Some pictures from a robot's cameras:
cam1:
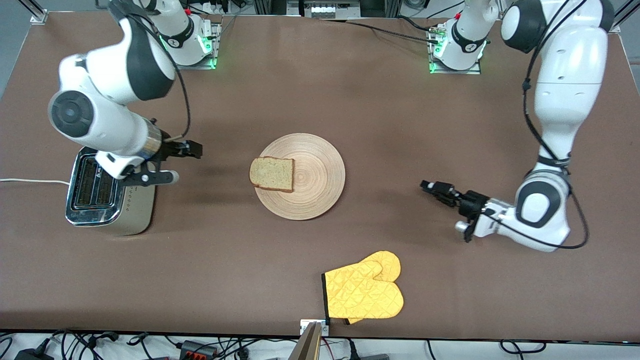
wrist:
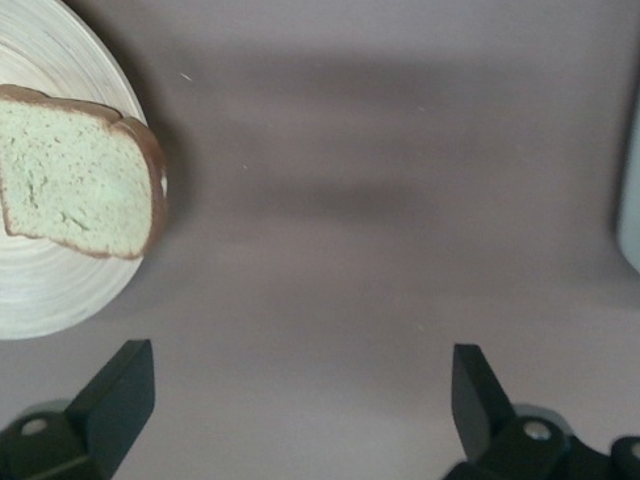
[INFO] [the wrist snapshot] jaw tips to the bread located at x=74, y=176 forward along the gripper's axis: 20.5cm
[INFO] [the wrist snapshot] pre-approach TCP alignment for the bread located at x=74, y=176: left: 17.8cm, up: 3.2cm
